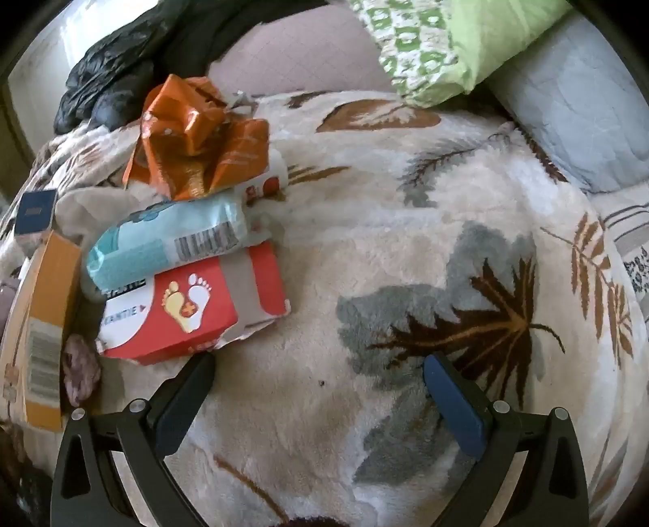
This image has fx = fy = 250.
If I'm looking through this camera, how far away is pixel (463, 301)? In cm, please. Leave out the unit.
10.5
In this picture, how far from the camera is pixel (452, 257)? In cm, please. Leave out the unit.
11.9
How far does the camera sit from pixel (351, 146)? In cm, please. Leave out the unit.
18.7
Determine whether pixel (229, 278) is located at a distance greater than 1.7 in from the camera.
Yes
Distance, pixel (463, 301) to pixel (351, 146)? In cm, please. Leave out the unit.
15.3
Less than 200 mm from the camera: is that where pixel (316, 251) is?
Yes
